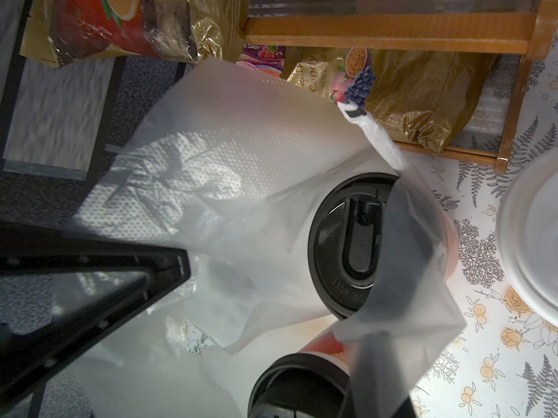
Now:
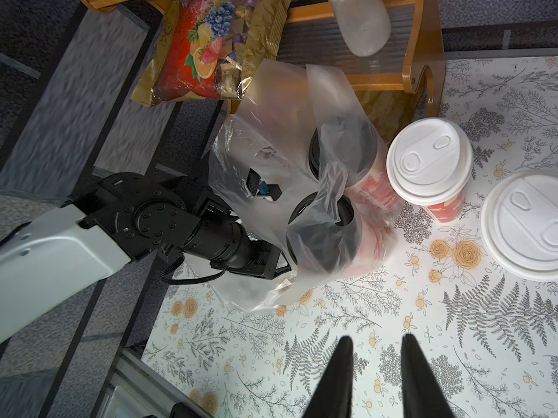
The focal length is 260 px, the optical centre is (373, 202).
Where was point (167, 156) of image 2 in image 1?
[119, 132]
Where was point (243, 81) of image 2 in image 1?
[195, 26]
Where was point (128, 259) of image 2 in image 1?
moved
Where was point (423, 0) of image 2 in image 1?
out of view
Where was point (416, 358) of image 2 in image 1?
on the gripper
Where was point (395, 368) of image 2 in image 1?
out of view
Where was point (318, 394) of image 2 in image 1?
on the gripper
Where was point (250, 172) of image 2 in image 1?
moved
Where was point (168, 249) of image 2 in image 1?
moved
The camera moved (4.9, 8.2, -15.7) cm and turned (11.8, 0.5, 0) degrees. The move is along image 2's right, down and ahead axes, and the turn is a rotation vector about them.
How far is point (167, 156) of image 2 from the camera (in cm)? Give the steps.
Same point in image 1: (119, 132)
Lens distortion: small
Without the rotation = (119, 132) rotated by (-11.8, -0.5, 0) degrees = (123, 187)
Shift in x = 123 - 167 = -44 px
Pixels from centre = 123 - 373 = -250 px
Depth = (focal length · move right - pixels from centre · move ahead) / shift = (260 · 4.9 - (-250) · (-15.7)) / (-44) = (1274 - 3925) / (-44) = -2651 / (-44) = 60.2 cm
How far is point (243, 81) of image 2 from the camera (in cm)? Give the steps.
Same point in image 1: (195, 26)
Lens distortion: small, but non-square pixels can throw off triangulation
Depth by eye ≈ 38.2 cm
